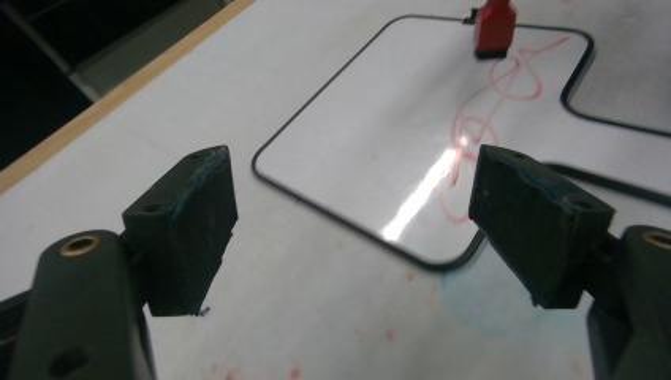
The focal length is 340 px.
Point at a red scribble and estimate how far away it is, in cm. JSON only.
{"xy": [473, 130], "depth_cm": 20.5}
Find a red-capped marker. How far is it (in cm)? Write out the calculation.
Position in the image: (497, 15)
Opposite edges: (475, 29), (513, 29)
Span in the image = 513 - 475 = 38 px
Physical span ≈ 2.5 cm
Distance = focal length × physical span / span in the image = 340 × 2.5 / 38 = 22.4 cm
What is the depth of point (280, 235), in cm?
20.0
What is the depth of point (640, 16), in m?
0.233
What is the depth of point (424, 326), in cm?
14.9
